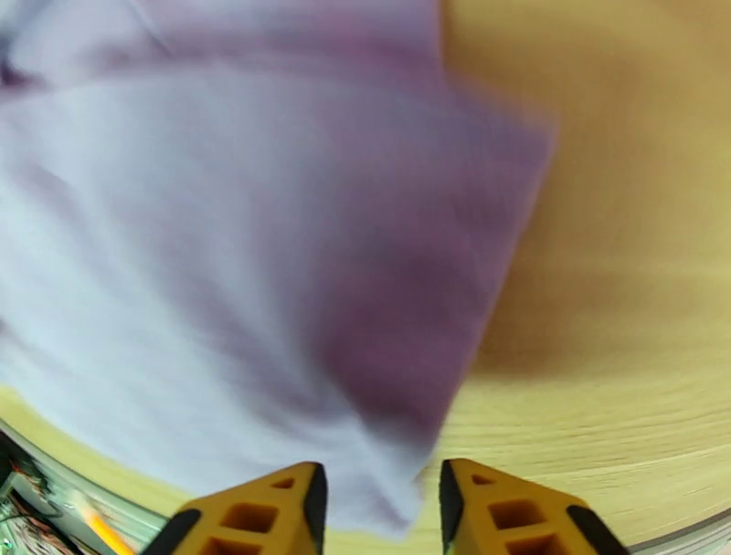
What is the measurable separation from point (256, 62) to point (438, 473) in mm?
141

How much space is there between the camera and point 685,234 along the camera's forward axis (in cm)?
7.9

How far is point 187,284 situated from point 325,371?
48mm

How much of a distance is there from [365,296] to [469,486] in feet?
0.17

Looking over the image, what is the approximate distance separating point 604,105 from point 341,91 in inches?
2.40

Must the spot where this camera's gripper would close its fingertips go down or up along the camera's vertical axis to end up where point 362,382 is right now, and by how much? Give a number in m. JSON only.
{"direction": "up", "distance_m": 0.021}

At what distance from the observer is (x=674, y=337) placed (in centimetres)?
9.4

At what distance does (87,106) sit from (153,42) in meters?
0.03

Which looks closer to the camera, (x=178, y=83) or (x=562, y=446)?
(x=178, y=83)

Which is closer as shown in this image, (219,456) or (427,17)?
(427,17)

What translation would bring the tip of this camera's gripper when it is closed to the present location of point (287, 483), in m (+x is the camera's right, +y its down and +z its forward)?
(-0.023, -0.005, -0.013)

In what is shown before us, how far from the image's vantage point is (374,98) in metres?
0.08

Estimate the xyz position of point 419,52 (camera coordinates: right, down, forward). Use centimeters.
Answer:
(0.9, -5.0, 7.0)

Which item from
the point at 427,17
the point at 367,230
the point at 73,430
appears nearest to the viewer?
the point at 427,17

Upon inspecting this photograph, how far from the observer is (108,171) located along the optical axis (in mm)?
87

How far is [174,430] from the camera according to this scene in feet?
0.44

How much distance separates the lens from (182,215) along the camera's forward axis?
0.09m

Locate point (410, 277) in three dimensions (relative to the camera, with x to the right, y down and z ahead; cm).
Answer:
(0.8, -0.3, 9.4)

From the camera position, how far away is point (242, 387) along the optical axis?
11.6 cm

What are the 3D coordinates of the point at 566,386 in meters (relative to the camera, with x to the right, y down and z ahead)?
(0.058, 0.030, 0.105)

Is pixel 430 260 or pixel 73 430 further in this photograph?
pixel 73 430

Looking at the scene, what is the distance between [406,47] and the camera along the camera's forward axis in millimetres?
70

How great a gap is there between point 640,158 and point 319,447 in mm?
133

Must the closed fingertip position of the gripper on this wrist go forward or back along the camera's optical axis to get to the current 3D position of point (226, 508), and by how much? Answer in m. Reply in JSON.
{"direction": "back", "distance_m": 0.027}

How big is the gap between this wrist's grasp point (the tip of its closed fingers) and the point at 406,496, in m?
0.05

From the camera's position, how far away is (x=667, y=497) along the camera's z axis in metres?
0.14

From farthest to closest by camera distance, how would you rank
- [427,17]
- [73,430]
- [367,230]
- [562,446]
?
[73,430] → [562,446] → [367,230] → [427,17]
